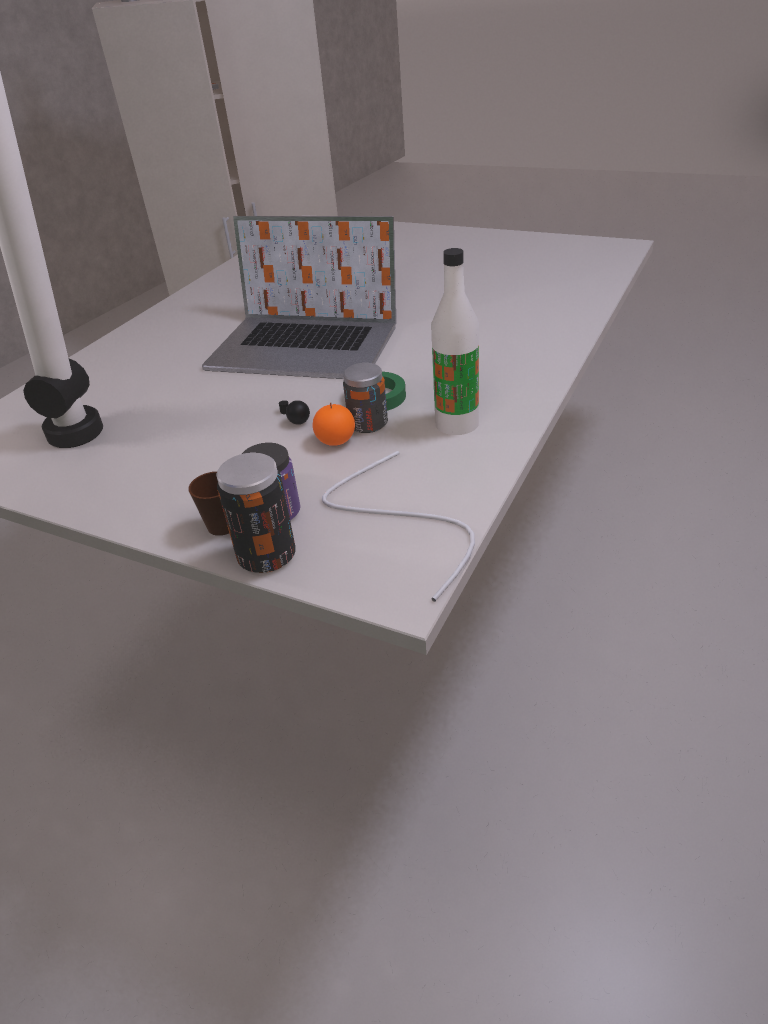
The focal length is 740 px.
Q: Please tell me the depth of the point at (409, 283) as seen from the camera. Report lengths in feet. Reply in plain English.
A: Roughly 5.9ft from the viewpoint.
Q: What's the straight distance from the laptop seen at (311, 295) over to the point at (461, 760) in feet? Reply in plain English.
A: Around 3.5ft.
Q: How far into the scene is the laptop seen at (311, 295), counting from the camera in feet? Reply in plain English.
A: 5.3ft or so.
Q: Identify whichever of the jar seen at (256, 512) and the ball seen at (297, 412) lies farther from the camera. Reply in plain English.
A: the ball
Q: How far from the camera would you say the bottle seen at (455, 353) is in feet? Reply in plain English.
A: Estimated at 3.8ft.
Q: the camera and the point at (93, 363) less than 12ft apart? Yes or no?
A: Yes.
